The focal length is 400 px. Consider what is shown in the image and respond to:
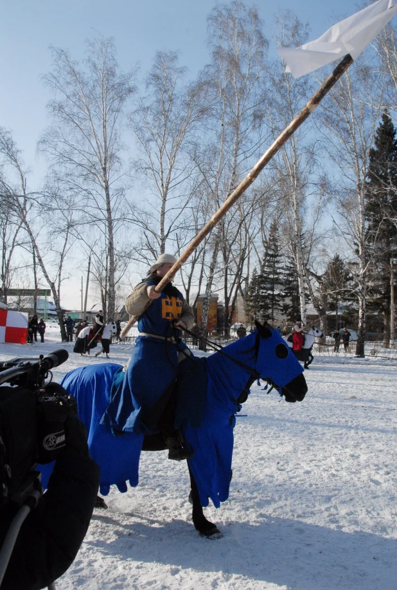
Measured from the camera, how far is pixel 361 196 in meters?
18.6

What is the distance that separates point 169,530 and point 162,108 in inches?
748

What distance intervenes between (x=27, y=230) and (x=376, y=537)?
70.1 ft

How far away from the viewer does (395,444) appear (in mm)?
5637

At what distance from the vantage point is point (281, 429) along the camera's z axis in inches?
251

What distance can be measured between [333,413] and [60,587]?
6.01 m

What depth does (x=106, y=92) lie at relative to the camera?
1942cm

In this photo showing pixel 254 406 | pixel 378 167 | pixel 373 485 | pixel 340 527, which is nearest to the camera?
pixel 340 527

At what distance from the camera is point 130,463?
349 centimetres

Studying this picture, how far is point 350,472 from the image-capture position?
451 centimetres

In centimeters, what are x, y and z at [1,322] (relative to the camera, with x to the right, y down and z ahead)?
(-854, 118, 1755)

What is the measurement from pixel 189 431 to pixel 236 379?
1.91ft

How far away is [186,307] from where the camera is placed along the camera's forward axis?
391 centimetres

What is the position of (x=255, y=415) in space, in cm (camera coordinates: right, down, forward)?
(103, 219, 731)

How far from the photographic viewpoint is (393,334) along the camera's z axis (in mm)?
25281

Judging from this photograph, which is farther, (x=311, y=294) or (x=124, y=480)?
(x=311, y=294)

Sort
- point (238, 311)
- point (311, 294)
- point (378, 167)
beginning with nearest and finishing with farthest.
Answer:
point (378, 167) → point (311, 294) → point (238, 311)

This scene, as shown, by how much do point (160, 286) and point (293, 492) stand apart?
8.11ft

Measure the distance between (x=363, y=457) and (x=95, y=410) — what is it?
3.44 m

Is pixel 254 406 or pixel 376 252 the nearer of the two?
pixel 254 406

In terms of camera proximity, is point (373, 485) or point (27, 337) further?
point (27, 337)

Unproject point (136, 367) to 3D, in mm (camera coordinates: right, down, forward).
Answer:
(-517, 603, 3373)

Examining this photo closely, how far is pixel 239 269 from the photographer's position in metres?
29.3
